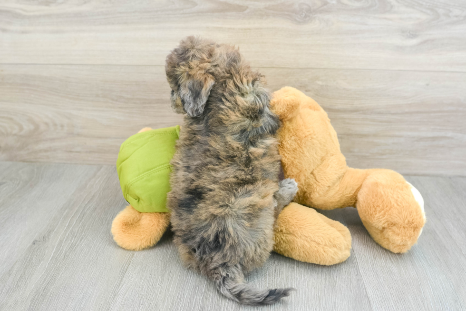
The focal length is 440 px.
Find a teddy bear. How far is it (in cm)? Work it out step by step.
Location: (301, 165)
Edge pixels: (118, 175), (422, 201)
Apparent size = √((422 - 118)² + (201 - 175)²) = 305 px
Real size ≈ 40.9 cm
Distance = focal length · real size / apparent size = 440 · 40.9 / 305 = 59.0 cm
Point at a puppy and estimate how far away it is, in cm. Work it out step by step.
Location: (224, 168)
Edge pixels: (211, 42), (239, 301)
Apparent size = √((239 - 211)² + (301 - 42)²) = 261 px
Real size ≈ 31.2 cm
Distance = focal length · real size / apparent size = 440 · 31.2 / 261 = 52.6 cm
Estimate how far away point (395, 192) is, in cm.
57.7
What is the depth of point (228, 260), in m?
0.512
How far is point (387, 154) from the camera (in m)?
0.760
